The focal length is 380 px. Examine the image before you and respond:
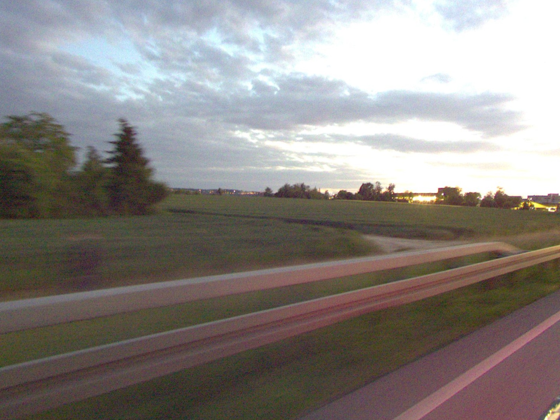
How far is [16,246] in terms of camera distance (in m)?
12.4

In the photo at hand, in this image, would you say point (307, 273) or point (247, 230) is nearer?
point (307, 273)

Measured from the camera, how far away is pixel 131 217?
30040 mm

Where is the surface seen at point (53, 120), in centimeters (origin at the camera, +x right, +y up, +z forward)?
(-2794, 1066, 4564)

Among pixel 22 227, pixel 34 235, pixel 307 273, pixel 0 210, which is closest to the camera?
pixel 307 273

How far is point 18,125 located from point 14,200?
21.2 metres

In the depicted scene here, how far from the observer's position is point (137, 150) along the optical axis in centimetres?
3756

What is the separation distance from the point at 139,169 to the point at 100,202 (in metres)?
4.99

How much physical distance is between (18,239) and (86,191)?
20934mm

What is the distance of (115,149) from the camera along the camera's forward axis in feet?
125

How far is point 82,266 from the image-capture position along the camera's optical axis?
8.15 metres

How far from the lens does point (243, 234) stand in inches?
733

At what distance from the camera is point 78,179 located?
32.9 m

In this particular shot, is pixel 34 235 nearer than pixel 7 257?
No

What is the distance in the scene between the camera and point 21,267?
10421 mm

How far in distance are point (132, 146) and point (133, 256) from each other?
89.6 feet

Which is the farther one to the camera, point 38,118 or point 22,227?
point 38,118

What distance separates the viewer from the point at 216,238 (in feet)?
54.2

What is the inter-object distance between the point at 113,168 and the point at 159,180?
177 inches

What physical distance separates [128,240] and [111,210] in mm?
21617

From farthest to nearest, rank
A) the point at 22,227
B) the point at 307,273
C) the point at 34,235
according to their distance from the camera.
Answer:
the point at 22,227
the point at 34,235
the point at 307,273

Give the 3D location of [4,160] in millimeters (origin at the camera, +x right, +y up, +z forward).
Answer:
(-21239, 3643, 28389)

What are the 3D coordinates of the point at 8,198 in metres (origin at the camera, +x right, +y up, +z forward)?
(-21.00, 0.82, 28.40)
